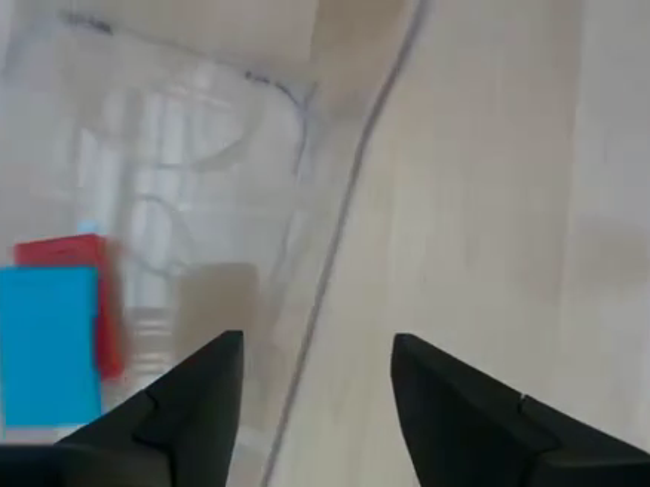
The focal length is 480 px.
> When handing tools across in bottom-to-top image order, which of the red block at (61, 253) or the light-blue block at (48, 343) passes over first?
Options: the red block | the light-blue block
the light-blue block
> If you were aiming the camera, would you swing it left or right to put the red block at (61, 253) dead centre?
Options: right | left
left
